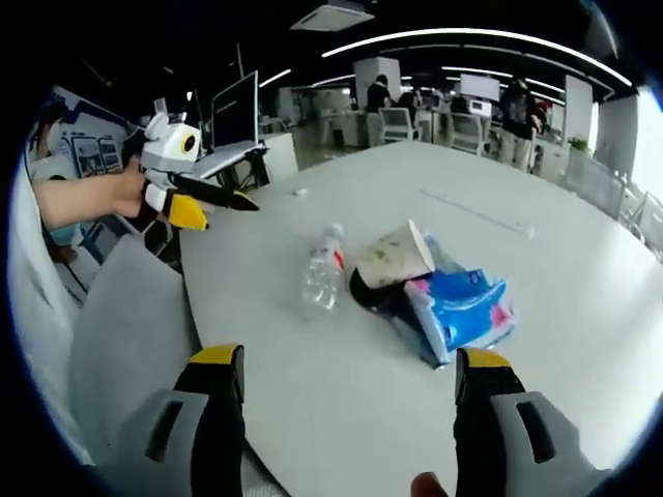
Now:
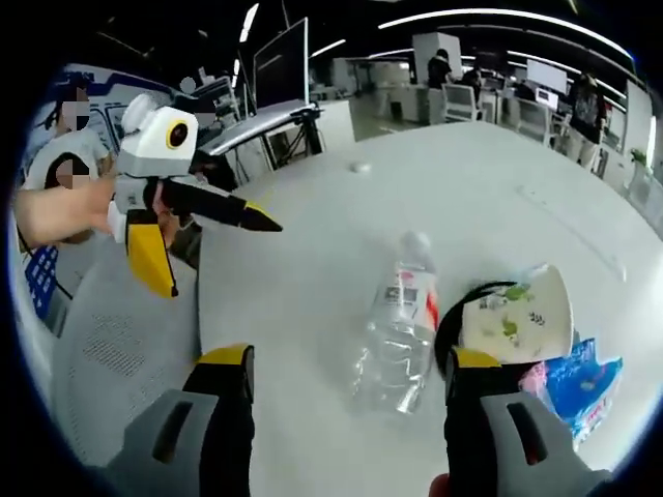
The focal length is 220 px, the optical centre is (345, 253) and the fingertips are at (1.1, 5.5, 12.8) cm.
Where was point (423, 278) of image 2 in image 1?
[332, 242]
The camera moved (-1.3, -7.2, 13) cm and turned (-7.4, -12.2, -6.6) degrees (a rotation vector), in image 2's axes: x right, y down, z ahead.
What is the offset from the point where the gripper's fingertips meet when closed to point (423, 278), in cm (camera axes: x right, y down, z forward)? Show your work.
In image 1: (332, 242)
Lens distortion: small
With the camera's turn undone = (332, 242) rotated by (7.4, 12.2, 6.6) degrees = (382, 214)
Parallax in y = 214 - 278 = -64 px
Pixels from centre = 214 - 253 = -39 px
Depth = (focal length * move down - pixels from centre * move ahead) / parallax = (220 * (-7.2) - (-39) * 13) / (-64) = (-1584 - (-507)) / (-64) = -1077 / (-64) = 16.8 cm
Right of the camera: about 6.2 cm
Down from the camera: about 2.0 cm
From the fingertips = (right, down, depth) - fingertips = (6.2, 2.0, 16.8) - (1.1, 5.5, 12.8) = (5.1, -3.5, 4.0) cm
If I closed now, would that point be between the fingertips? no
